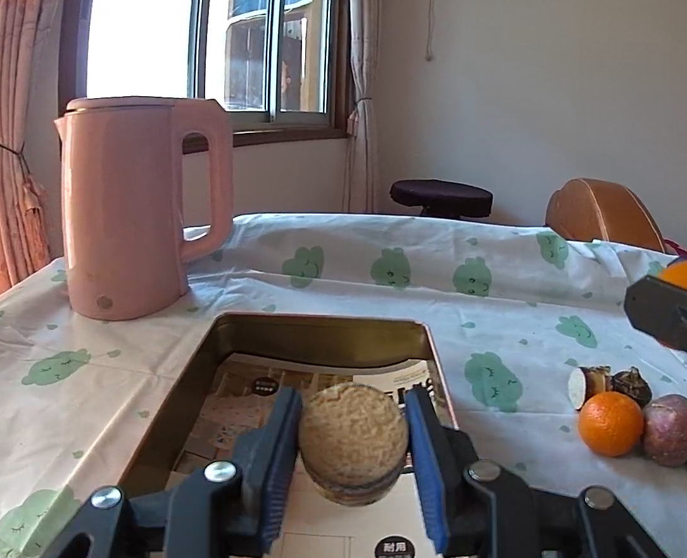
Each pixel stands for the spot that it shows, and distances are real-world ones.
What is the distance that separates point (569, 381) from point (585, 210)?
1.397 m

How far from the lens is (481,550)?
60mm

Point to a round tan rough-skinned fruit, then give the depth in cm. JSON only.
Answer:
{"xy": [352, 441], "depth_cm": 10.1}

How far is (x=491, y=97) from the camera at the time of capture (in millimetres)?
2176

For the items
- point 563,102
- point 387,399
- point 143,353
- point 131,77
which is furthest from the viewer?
point 563,102

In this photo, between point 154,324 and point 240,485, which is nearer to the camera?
point 240,485

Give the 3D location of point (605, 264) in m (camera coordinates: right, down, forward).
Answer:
(0.335, -0.023, 0.414)

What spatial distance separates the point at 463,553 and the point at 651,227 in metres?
1.523

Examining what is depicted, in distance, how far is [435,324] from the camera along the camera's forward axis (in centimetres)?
34.8

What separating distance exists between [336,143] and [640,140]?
198.3 cm

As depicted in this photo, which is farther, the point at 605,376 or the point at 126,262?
the point at 126,262

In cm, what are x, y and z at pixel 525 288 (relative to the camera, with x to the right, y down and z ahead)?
(20.7, 0.9, 40.8)

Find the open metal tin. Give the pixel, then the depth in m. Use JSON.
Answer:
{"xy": [430, 355], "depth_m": 0.241}

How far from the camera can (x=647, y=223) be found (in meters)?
1.099

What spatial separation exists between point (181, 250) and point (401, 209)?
216.8cm

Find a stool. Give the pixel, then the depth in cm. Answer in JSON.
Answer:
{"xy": [441, 198], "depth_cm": 199.0}

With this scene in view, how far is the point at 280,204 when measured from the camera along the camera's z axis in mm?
1849

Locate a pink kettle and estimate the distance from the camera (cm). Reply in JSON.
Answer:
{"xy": [142, 210], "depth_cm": 32.7}

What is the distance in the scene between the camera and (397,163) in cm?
254.6

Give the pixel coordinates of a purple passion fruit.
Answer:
[674, 429]

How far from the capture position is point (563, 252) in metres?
0.426

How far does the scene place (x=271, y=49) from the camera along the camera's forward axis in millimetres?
1621
